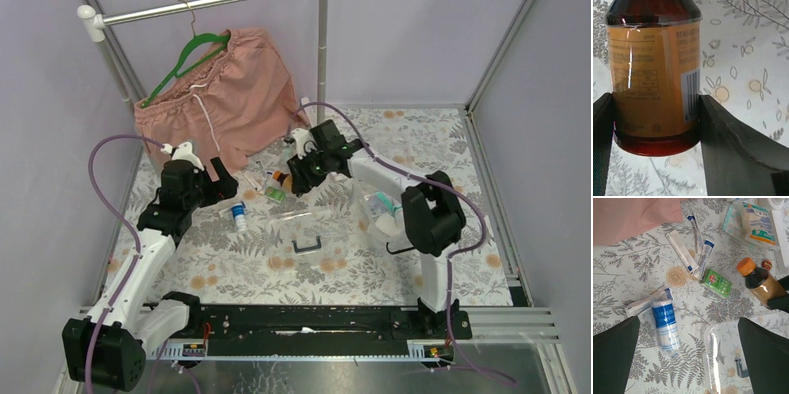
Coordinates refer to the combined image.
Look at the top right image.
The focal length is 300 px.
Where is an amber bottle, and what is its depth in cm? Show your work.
Position in the image: (655, 52)
Endpoints: (607, 41), (699, 41)
Size in the image = 699 - 607 = 92 px
Physical size: about 4.0 cm
Depth = focal length * physical size / size in the image = 300 * 4.0 / 92 = 13.0 cm
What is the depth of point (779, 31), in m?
0.204
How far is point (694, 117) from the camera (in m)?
0.137
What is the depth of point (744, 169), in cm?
6.9
